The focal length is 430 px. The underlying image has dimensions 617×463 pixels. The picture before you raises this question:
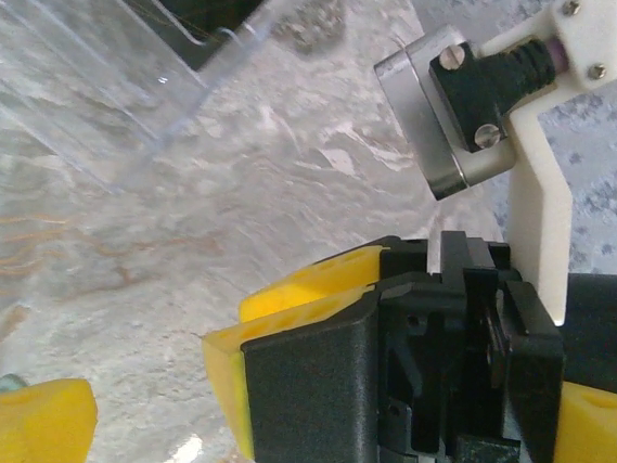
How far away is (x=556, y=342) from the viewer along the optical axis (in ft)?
0.26

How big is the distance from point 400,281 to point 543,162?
0.04 m

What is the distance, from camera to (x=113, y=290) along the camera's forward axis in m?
0.19

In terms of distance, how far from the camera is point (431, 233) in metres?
0.39

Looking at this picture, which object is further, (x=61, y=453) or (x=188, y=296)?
(x=188, y=296)

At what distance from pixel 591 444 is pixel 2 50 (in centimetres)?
24.2

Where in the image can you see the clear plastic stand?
(111, 80)

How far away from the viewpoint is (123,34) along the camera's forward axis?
0.22 meters

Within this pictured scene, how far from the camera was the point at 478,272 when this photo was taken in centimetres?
11.6

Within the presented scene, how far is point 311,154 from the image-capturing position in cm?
30.6

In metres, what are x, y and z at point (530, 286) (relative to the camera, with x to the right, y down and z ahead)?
(0.056, 0.014, 0.106)

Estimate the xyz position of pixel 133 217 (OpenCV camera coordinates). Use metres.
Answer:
(-0.086, -0.007, 0.207)

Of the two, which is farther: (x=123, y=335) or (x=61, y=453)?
(x=123, y=335)

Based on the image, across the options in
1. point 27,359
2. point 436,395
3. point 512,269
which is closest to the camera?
point 436,395

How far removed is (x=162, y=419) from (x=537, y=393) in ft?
0.56

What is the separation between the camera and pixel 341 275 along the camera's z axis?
160mm

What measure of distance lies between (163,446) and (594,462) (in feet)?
0.59

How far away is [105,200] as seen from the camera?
200 mm
